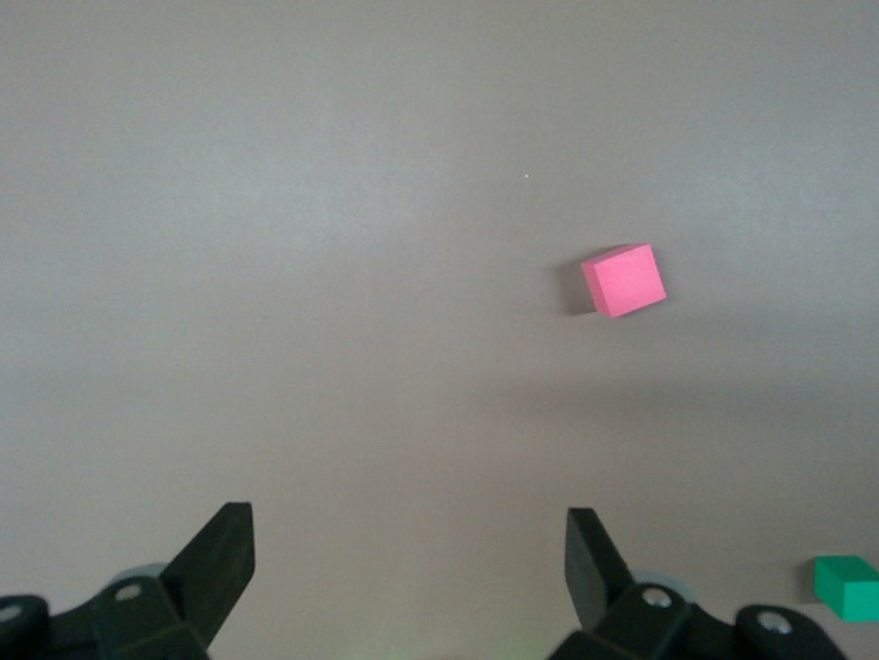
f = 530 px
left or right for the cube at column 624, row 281 Right.
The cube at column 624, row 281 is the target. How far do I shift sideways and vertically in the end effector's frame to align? Right by 0.193 m, up by 0.084 m.
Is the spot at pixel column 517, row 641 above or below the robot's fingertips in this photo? Below.
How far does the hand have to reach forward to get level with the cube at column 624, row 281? Around 0.385 m.
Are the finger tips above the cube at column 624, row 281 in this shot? No.
